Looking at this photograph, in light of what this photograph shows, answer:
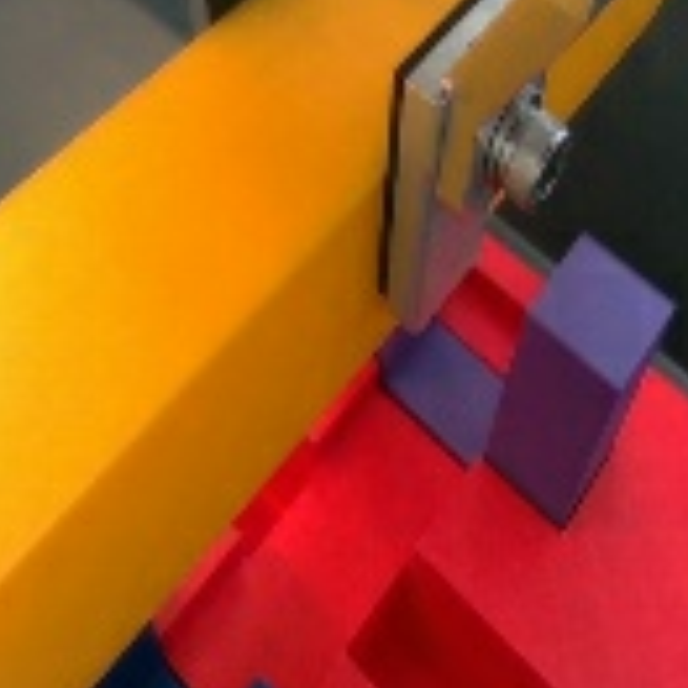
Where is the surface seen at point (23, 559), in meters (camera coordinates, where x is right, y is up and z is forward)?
(-0.035, -0.018, 0.087)

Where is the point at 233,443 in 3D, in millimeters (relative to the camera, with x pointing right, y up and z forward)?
(-16, -11, 117)

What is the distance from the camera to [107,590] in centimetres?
10.5

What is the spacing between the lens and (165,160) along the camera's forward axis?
0.116 metres

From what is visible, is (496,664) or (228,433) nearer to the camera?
(228,433)

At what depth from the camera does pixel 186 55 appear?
127 mm

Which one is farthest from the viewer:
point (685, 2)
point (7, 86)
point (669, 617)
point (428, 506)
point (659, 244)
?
point (7, 86)

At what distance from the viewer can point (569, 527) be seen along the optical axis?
258 millimetres

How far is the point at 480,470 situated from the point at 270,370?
0.161 metres

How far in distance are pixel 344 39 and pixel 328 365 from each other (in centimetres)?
3.9

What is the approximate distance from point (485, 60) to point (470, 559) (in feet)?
0.545

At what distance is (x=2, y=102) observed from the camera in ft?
1.336

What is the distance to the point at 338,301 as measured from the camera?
0.125m

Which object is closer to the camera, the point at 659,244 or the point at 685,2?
the point at 685,2

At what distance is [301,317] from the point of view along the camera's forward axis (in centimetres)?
11.7

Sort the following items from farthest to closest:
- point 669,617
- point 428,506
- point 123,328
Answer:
point 428,506 > point 669,617 > point 123,328

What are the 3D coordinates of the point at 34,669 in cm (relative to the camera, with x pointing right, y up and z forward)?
(-3.9, -3.0, 9.9)

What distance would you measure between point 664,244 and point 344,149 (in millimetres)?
256

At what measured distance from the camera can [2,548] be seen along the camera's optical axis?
8.6 centimetres

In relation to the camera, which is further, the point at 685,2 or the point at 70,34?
the point at 70,34

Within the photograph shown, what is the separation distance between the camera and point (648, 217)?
1.119 feet

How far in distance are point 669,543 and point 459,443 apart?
6.9 cm

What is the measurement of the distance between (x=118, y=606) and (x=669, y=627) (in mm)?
189
